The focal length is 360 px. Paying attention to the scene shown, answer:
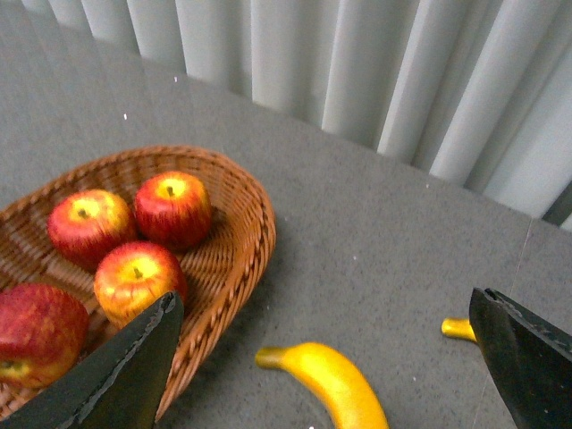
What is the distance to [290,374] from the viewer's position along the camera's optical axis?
29.9cm

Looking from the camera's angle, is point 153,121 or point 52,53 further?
point 52,53

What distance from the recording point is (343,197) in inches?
18.43

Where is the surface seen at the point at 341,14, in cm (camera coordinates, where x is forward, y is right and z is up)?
(44.7, 7.0, 25.8)

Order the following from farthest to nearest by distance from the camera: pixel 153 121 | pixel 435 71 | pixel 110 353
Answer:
pixel 153 121
pixel 435 71
pixel 110 353

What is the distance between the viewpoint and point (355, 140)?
58.7 centimetres

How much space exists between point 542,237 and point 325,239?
269 millimetres

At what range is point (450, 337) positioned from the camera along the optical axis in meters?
0.331

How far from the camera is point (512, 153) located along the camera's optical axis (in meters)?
0.468

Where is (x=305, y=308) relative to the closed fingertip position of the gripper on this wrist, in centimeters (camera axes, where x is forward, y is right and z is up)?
(24.7, 1.0, -6.5)

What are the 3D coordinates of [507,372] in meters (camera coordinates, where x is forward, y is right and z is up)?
(0.085, 0.053, -0.037)

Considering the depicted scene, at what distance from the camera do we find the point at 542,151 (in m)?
0.424

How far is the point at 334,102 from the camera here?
54.0 cm

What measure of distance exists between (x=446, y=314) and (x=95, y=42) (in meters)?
0.890

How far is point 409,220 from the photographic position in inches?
17.45

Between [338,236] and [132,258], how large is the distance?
0.750ft

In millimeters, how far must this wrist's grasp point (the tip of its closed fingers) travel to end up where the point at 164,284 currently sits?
202

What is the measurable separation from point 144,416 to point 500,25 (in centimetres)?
45.6

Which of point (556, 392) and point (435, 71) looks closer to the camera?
point (556, 392)

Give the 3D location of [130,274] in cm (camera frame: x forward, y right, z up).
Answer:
(27.0, -11.9, -4.3)

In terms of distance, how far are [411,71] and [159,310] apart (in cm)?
45.3

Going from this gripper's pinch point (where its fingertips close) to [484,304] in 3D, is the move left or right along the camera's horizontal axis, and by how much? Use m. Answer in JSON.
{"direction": "right", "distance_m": 0.045}

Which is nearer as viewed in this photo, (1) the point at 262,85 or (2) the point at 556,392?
(2) the point at 556,392

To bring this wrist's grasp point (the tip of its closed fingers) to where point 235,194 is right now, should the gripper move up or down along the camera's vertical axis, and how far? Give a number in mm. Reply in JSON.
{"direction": "up", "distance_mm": 48}

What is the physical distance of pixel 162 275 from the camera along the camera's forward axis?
276 mm

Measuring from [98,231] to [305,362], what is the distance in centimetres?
20.3

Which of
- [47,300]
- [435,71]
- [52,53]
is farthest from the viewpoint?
[52,53]
